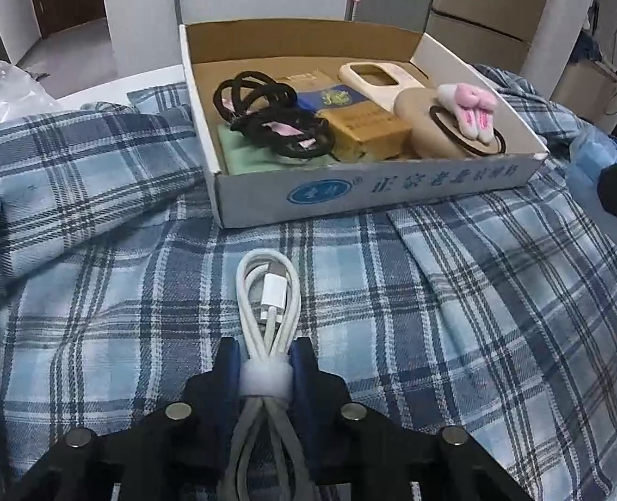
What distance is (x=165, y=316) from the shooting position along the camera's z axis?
12.4 cm

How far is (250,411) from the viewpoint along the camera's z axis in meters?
0.101

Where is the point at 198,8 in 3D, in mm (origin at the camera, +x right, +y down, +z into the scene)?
(-353, -862, 905)

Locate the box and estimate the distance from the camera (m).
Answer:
(374,188), 0.162 m

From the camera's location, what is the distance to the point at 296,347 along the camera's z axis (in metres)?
0.114

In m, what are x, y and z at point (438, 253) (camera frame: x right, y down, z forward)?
(0.070, 0.001, 0.170)

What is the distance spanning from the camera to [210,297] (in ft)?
0.435

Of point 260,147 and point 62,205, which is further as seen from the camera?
point 260,147

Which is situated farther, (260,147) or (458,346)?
(260,147)

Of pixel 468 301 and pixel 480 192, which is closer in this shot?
pixel 468 301

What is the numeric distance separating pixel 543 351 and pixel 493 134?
13.5cm

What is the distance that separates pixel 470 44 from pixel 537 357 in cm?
108.1

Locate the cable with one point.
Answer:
(268, 308)

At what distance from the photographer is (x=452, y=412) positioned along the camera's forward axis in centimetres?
12.3

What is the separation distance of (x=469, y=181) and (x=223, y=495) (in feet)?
0.673

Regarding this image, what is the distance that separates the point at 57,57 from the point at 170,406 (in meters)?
3.166

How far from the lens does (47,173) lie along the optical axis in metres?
0.121

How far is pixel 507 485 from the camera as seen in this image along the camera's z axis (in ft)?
0.163

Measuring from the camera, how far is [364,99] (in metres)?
0.201
